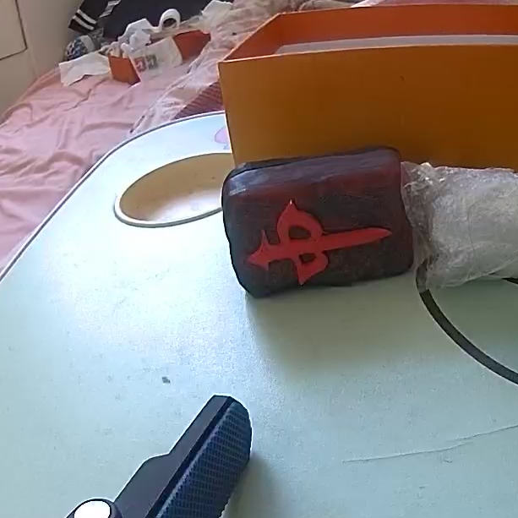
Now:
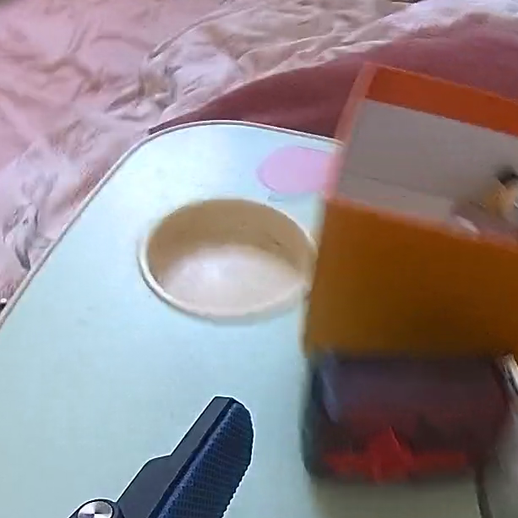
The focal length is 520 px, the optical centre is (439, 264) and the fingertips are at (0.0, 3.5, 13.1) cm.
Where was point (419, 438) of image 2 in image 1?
[325, 212]
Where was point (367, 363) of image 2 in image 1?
[273, 164]
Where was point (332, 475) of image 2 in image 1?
[261, 282]
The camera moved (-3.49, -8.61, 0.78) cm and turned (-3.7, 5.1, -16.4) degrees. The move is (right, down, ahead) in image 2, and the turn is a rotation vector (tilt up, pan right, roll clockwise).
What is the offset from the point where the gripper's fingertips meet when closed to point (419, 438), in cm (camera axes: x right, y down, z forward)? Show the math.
Same point in image 1: (325, 212)
Lens distortion: small
Without the rotation = (325, 212) rotated by (3.7, -5.1, 16.4) degrees = (300, 139)
Parallax in y = 139 - 438 = -299 px
Pixels from centre = 139 - 264 = -125 px
Depth = (focal length × move down - pixels from centre × move ahead) / parallax = (520 × (-8.61) - (-125) × 0.78) / (-299) = (-4477.2 - (-97.5)) / (-299) = -4379.7 / (-299) = 14.6 cm
Right of the camera ≈ -0.6 cm
Down from the camera ≈ 5.1 cm
Offset = (right, down, depth) - fingertips = (-0.6, 5.1, 14.6) - (0.0, 3.5, 13.1) = (-0.6, 1.6, 1.5) cm
Between the fingers? no
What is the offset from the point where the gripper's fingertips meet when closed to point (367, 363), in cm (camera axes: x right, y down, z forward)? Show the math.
Same point in image 1: (273, 164)
Lens distortion: small
Without the rotation = (273, 164) rotated by (3.7, -5.1, 16.4) degrees = (260, 73)
Parallax in y = 73 - 363 = -290 px
Pixels from centre = 73 - 264 = -191 px
Depth = (focal length × move down - pixels from centre × move ahead) / parallax = (520 × (-8.61) - (-191) × 0.78) / (-290) = (-4477.2 - (-148.98)) / (-290) = -4328.22 / (-290) = 14.9 cm
Right of the camera = (x - centre x) × depth / focal length = (367 - 439) × 14.9 / 520 = -2.1 cm
Down from the camera = (y - centre y) × depth / focal length = (363 - 264) × 14.9 / 520 = 2.8 cm
Offset = (right, down, depth) - fingertips = (-2.1, 2.8, 14.9) - (0.0, 3.5, 13.1) = (-2.1, -0.7, 1.8) cm
Between the fingers? no
